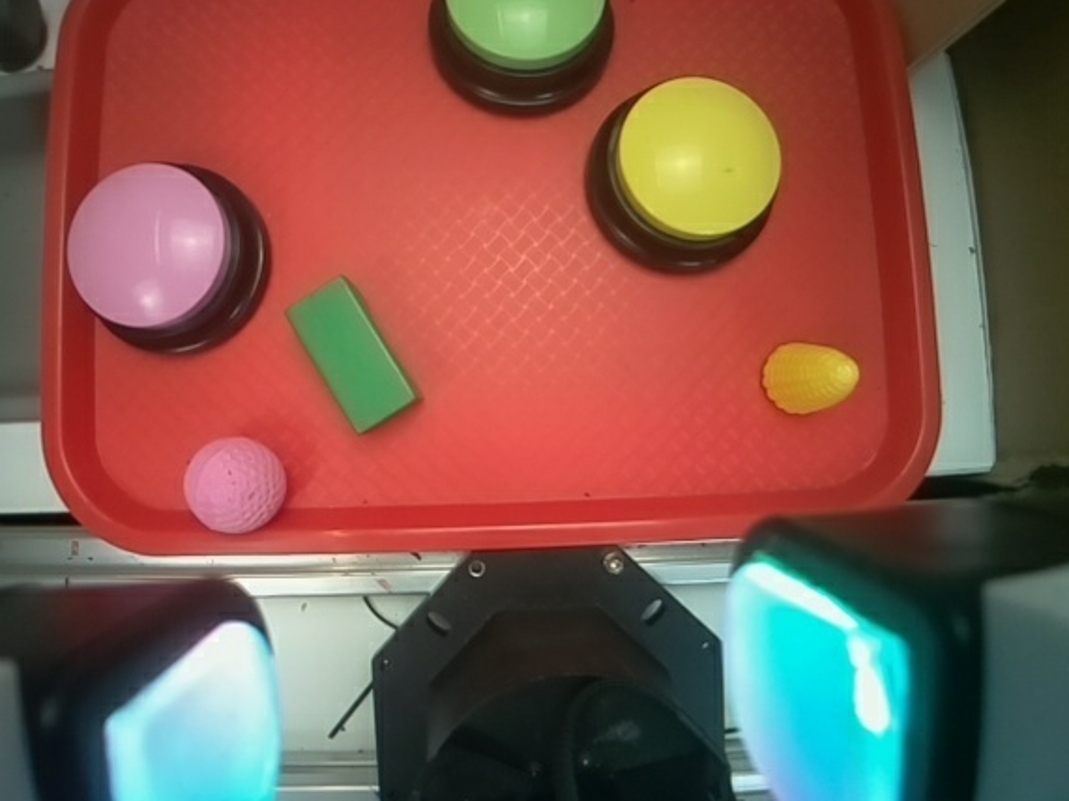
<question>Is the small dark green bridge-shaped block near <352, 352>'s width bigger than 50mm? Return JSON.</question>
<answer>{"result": false}</answer>
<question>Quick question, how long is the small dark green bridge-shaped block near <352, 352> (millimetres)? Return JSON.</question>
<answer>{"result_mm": 59}</answer>
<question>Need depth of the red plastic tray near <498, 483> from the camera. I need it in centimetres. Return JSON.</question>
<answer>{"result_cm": 27.6}</answer>
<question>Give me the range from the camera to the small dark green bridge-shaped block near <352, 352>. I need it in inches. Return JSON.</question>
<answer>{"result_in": 9.7}</answer>
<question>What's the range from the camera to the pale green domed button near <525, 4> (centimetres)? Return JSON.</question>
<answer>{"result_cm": 24.9}</answer>
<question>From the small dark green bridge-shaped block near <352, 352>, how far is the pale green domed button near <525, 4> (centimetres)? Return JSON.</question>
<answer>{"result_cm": 16.0}</answer>
